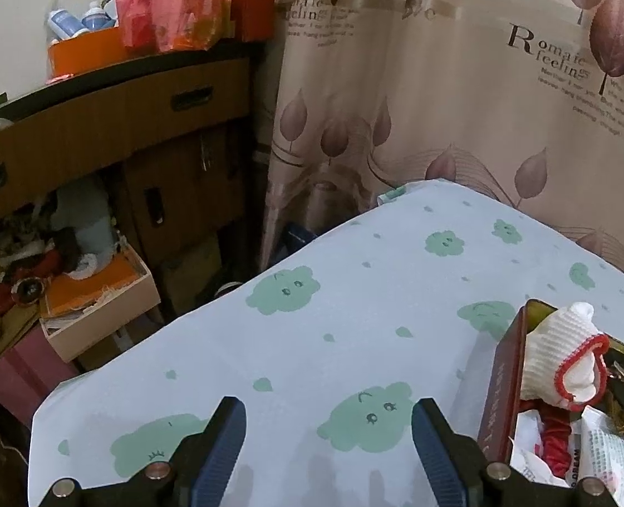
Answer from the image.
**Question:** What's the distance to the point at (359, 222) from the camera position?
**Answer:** 38.4 cm.

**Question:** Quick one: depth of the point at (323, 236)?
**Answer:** 35.8 cm.

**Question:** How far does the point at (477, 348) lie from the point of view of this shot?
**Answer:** 23.7 cm.

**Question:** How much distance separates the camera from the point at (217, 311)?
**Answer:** 25.3 cm.

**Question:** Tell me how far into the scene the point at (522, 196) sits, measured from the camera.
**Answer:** 48.0 cm.

